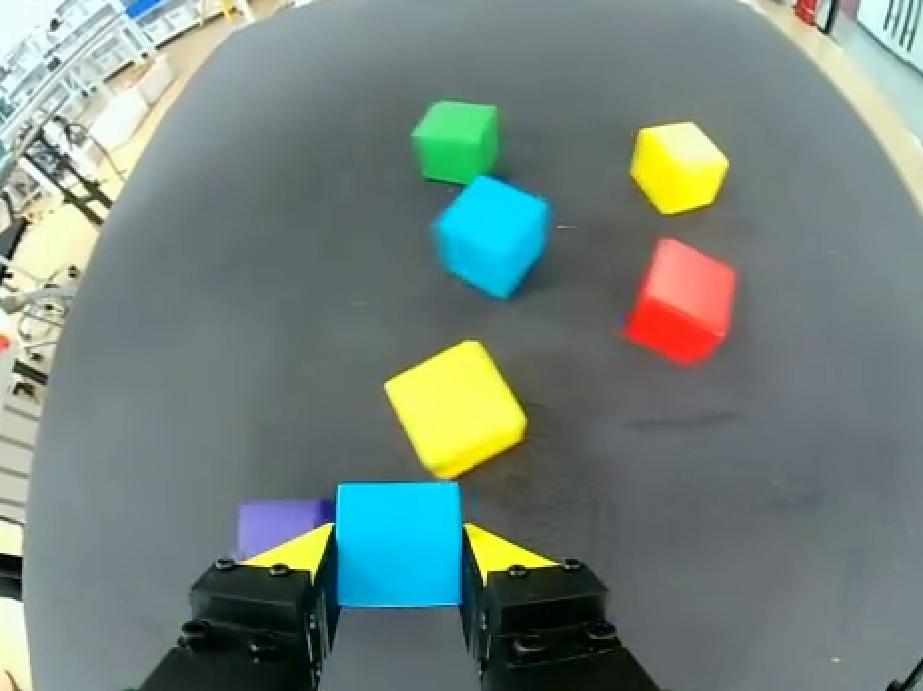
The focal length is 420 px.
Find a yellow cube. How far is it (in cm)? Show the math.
Pixel: (458, 408)
Opposite edges: (408, 436), (507, 383)
Size in the image = √((507 − 408)² + (436 − 383)²) = 112 px
True size ≈ 3.2 cm
Depth = focal length × true size / size in the image = 420 × 3.2 / 112 = 12.0 cm
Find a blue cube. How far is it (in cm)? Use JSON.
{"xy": [396, 540], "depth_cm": 9.3}
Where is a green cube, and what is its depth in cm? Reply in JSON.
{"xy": [458, 140], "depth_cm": 16.1}
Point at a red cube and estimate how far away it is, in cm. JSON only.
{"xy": [680, 302], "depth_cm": 11.7}
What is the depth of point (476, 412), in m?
0.120
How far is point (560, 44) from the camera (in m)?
0.219
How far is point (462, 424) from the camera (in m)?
0.119
